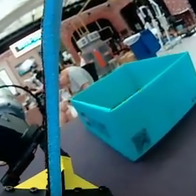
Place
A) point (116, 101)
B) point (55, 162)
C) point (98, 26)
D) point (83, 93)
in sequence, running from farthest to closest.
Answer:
1. point (98, 26)
2. point (116, 101)
3. point (83, 93)
4. point (55, 162)

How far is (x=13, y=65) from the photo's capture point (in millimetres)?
6135

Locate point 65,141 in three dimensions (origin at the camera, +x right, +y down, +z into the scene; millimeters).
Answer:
(-129, 177, 702)

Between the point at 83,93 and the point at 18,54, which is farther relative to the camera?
the point at 18,54

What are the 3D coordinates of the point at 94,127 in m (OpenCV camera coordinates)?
(-0.008, 0.093, 0.551)

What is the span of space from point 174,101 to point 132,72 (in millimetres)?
350

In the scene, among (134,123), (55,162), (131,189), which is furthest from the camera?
(134,123)

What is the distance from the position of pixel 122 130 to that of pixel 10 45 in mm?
7073

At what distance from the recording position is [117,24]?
6779 mm

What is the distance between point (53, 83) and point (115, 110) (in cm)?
28.7

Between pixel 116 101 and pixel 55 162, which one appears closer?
pixel 55 162

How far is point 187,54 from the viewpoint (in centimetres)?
43.7

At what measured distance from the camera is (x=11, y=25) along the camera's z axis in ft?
19.258

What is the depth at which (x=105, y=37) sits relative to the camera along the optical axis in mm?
6790

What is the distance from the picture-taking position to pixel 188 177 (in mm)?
267

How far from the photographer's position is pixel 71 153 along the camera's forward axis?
0.575m

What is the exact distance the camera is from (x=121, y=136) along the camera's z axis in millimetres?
376

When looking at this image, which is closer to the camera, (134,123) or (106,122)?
(134,123)

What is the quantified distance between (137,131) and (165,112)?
90 millimetres

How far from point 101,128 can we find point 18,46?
6815 millimetres

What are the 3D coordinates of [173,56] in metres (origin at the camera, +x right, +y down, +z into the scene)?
(0.236, -0.124, 0.495)

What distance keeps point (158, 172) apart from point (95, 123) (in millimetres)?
247

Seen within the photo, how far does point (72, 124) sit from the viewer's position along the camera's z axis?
0.845m
